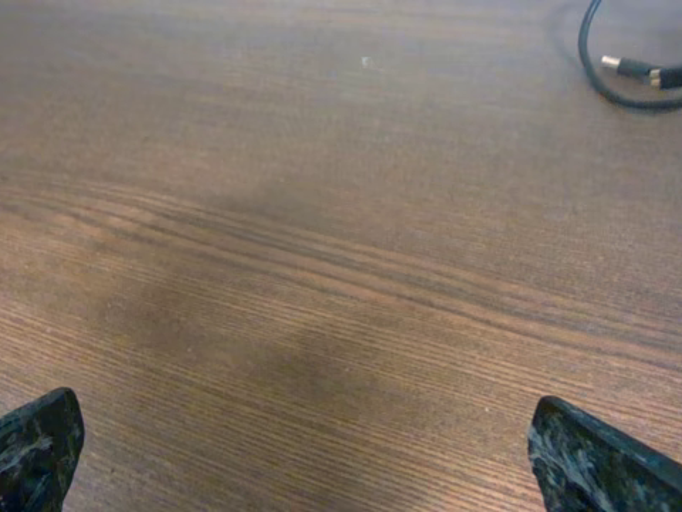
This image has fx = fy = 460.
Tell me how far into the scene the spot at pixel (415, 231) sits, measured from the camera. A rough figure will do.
Around 268 mm

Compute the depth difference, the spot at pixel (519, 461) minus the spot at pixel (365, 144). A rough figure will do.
Around -127 mm

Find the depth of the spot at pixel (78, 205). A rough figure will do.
Around 290 mm

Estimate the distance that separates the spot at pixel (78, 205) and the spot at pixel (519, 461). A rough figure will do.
Around 287 mm

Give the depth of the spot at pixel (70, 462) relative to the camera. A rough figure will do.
Around 88 mm

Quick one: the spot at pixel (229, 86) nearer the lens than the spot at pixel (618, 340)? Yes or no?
No

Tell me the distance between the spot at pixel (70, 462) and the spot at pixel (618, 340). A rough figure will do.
Around 228 mm

